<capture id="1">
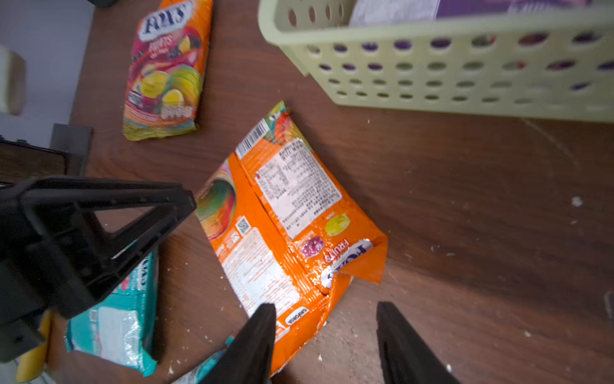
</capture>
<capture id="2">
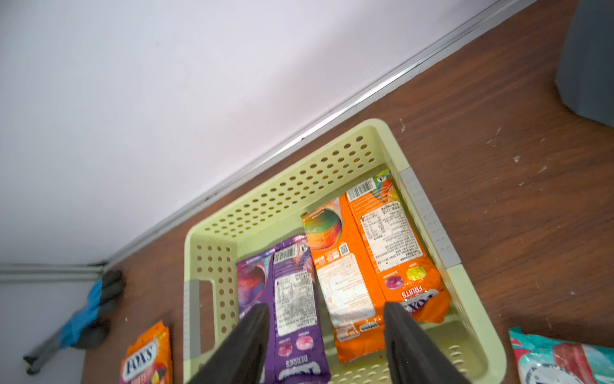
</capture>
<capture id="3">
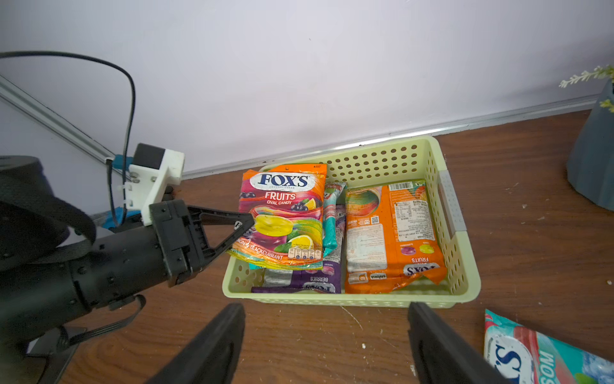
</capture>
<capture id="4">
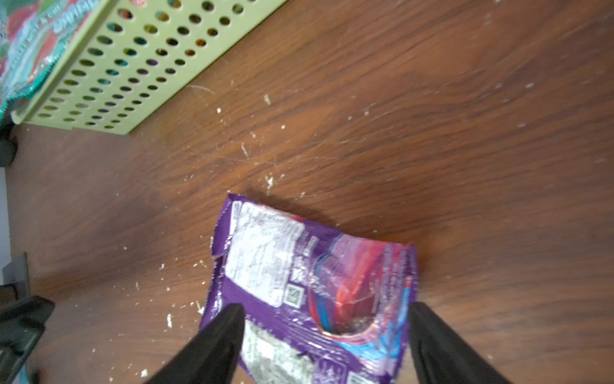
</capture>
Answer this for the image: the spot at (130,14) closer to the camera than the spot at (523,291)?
no
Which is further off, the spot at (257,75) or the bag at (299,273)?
That's the spot at (257,75).
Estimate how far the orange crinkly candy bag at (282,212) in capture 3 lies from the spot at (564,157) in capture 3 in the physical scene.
About 424 millimetres, straight-line.
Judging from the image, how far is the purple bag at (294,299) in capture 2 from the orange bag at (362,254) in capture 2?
94 millimetres or so.
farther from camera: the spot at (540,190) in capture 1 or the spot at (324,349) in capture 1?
The spot at (324,349) in capture 1 is farther.
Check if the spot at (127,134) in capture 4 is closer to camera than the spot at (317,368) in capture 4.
no
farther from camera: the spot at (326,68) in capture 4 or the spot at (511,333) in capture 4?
That's the spot at (326,68) in capture 4.
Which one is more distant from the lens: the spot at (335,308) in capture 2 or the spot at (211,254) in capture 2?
The spot at (211,254) in capture 2 is further.
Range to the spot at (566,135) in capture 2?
209 millimetres from the camera.
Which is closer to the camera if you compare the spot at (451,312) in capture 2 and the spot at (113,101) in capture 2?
The spot at (451,312) in capture 2, it seems.
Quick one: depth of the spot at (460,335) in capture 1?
Looks like 137 millimetres.
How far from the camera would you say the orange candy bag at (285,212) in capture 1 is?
I'd say 177 millimetres.
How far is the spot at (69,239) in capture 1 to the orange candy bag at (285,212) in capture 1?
Estimated: 132 millimetres.
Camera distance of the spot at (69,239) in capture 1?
126 millimetres, roughly.
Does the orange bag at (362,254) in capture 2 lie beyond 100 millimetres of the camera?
yes
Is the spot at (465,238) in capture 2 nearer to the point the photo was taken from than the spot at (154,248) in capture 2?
yes
